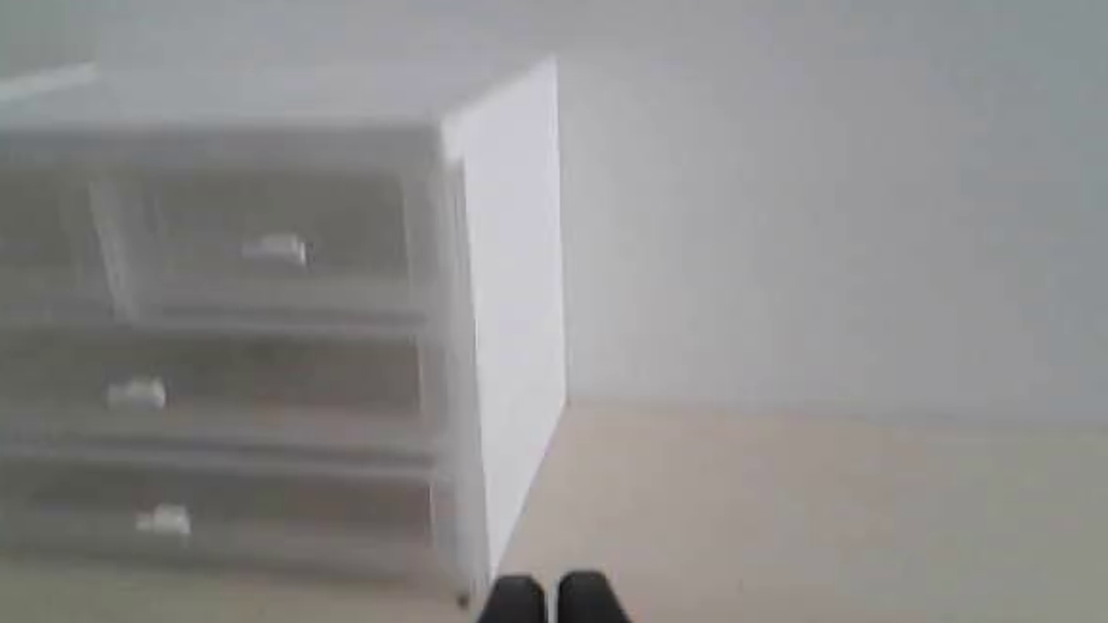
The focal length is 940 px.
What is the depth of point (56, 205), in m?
0.45
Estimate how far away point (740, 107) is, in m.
0.60
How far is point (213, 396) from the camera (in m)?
0.48
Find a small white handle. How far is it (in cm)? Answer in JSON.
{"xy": [277, 245], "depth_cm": 44.6}
